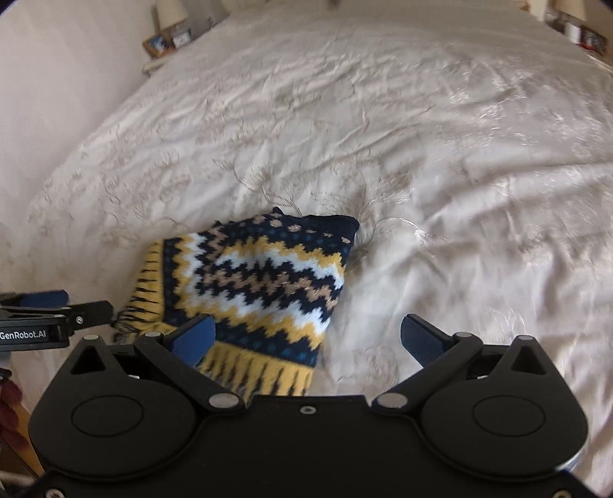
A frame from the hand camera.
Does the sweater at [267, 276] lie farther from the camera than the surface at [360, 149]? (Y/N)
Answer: N
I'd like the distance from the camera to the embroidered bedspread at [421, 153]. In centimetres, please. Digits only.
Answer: 34.0
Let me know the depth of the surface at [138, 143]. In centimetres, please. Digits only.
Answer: 52.7
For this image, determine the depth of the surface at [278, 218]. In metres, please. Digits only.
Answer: 0.289
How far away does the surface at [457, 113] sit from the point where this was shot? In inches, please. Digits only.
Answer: 14.7
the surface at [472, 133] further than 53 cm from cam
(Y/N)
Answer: N
